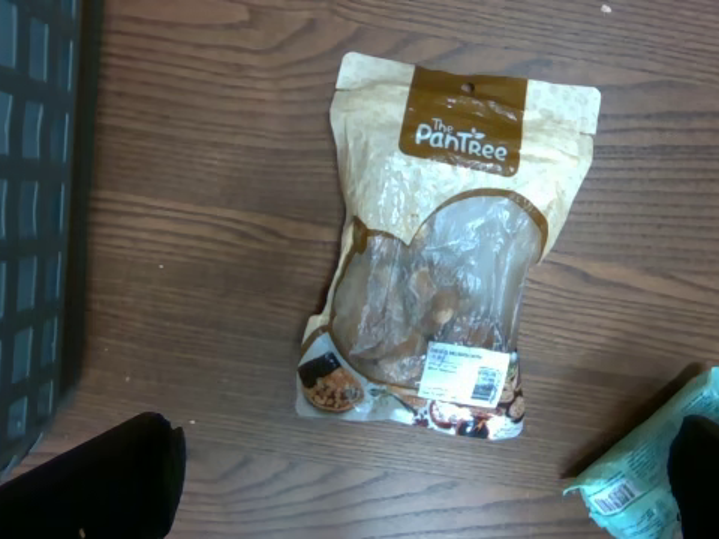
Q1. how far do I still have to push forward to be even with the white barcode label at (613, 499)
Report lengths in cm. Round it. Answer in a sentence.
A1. Counting only the direction the gripper points, the white barcode label at (613, 499) is ahead of the jaw tips by 15 cm.

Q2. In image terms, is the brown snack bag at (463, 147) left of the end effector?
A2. No

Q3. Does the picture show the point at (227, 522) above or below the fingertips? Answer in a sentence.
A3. The point at (227, 522) appears below the fingertips in the picture.

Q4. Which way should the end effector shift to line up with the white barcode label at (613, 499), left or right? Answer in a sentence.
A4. Aligning the TCP with the white barcode label at (613, 499) requires a shift to the right.

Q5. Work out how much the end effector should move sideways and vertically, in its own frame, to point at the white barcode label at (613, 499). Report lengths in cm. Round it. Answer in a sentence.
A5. The alignment correction needed for the white barcode label at (613, 499) in the gripper's frame is 13 cm to the right and 20 cm down.

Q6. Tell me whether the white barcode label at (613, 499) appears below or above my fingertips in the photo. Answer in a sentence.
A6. In the photo, the white barcode label at (613, 499) is below the fingertips.

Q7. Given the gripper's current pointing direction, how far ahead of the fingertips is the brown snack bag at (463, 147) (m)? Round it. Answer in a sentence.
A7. The forward distance from the fingertips along the approach axis to the brown snack bag at (463, 147) is 0.21 m.

